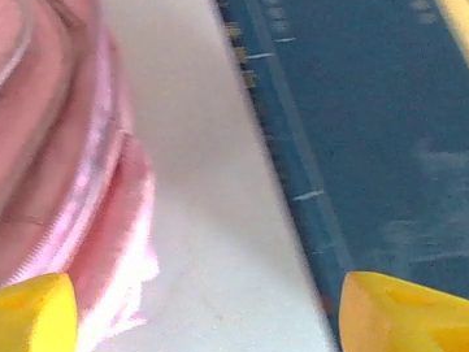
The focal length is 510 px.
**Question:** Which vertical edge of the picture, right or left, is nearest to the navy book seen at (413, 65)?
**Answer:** right

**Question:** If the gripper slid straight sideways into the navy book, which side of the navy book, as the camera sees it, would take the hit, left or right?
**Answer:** left

